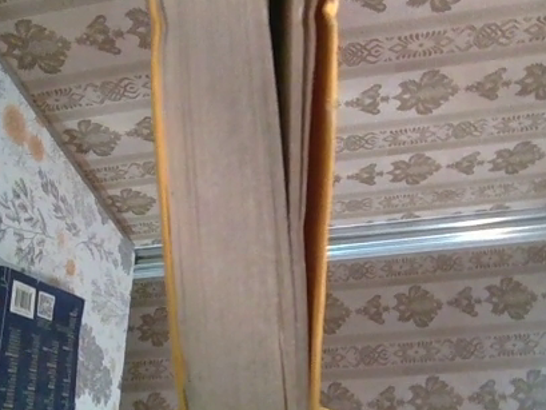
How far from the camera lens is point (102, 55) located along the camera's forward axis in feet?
1.802

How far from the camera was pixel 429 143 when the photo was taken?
0.693 meters

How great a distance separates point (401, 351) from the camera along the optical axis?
29.60 inches

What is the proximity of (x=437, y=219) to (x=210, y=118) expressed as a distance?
0.822m

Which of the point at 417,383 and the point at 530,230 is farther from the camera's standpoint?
the point at 530,230

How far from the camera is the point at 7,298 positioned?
1.467 ft

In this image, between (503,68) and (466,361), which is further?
(466,361)

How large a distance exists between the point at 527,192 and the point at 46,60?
67.8 cm

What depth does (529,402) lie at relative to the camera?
69.4 centimetres

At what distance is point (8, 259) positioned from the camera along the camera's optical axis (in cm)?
47.3

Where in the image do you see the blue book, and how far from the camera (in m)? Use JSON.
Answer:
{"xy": [30, 377], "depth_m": 0.456}

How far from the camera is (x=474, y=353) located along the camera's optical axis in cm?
73.9

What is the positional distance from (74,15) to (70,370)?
0.358 m

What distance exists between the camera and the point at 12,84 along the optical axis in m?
0.520

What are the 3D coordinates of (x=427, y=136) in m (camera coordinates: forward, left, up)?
(0.684, -0.196, 0.086)

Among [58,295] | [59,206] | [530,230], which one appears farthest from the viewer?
[530,230]

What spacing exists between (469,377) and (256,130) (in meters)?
0.762

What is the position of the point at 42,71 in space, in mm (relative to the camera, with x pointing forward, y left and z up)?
(559, 251, 145)
